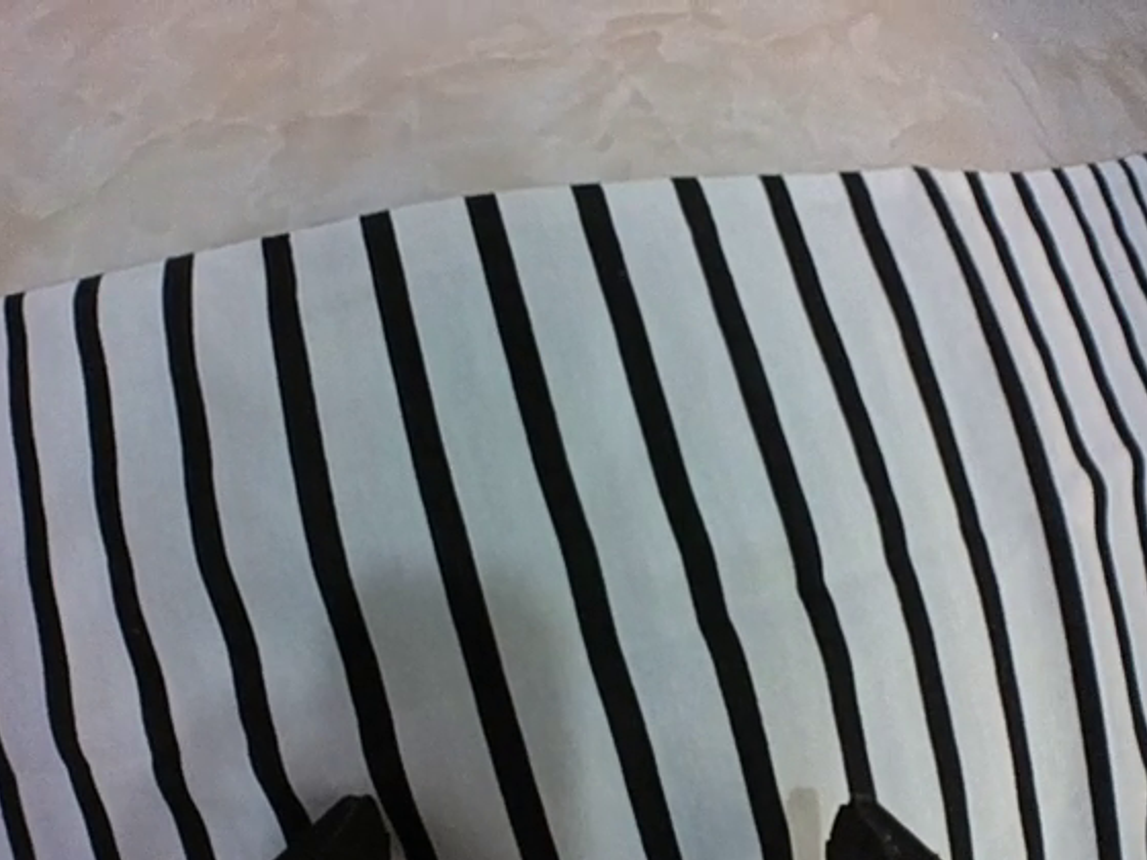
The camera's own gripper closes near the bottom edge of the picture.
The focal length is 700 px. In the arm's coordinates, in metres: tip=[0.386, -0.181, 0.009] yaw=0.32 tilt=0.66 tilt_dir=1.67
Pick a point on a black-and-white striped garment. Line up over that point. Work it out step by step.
Black-and-white striped garment: at (613, 527)
Going straight down, the gripper lands at: (597, 824)
Offset right in the picture: about 0.002 m
Offset up in the picture: about 0.048 m
Picture right, in the arm's axes = (cos(yaw), sin(yaw)) = (cos(0.32), sin(0.32)) = (0.949, 0.315)
Picture up, in the arm's axes = (-sin(yaw), cos(yaw)) = (-0.315, 0.949)
Move = offset right * picture right + offset up * picture up = 0.002 * (0.949, 0.315) + 0.048 * (-0.315, 0.949) = (-0.013, 0.046) m
Target = tip + move = (0.386, -0.181) + (-0.013, 0.046) = (0.373, -0.135) m
Distance to move = sqrt((-0.013)^2 + 0.046^2) = 0.048 m
Lined up before the move (within 0.02 m)? 0.048 >= 0.02, so no
